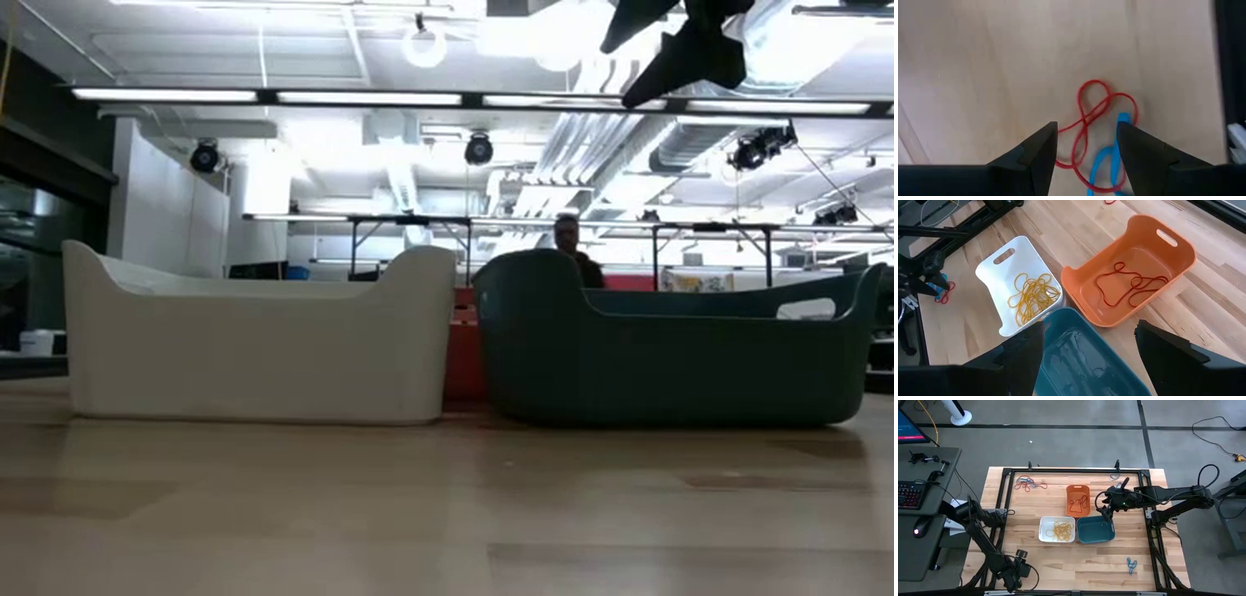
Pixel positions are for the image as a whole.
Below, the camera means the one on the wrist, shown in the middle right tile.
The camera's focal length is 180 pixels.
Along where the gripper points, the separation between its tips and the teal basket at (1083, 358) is 178mm.
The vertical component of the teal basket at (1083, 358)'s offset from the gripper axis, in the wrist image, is 168mm down.
